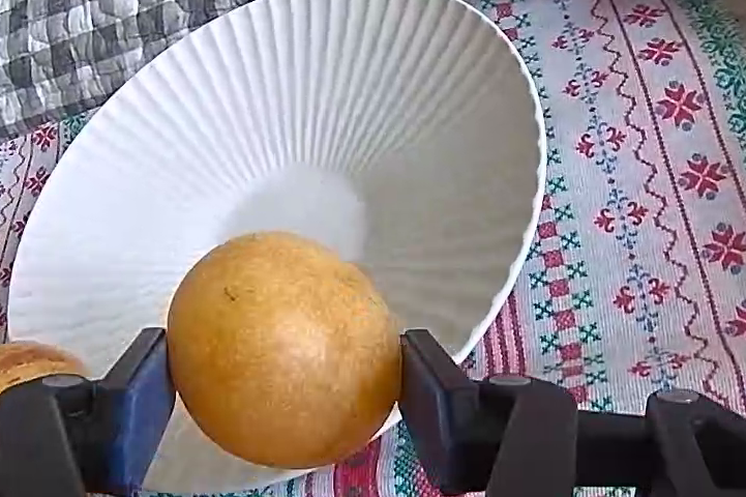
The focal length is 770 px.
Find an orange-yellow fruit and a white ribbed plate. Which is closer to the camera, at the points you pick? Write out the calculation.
Orange-yellow fruit: pixel (281, 332), depth: about 12.7 cm
White ribbed plate: pixel (368, 117), depth: about 29.7 cm
Comparison: 12.7 < 29.7
Closer: orange-yellow fruit
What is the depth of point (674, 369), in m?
0.190
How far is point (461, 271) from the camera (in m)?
0.222
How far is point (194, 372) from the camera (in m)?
0.131
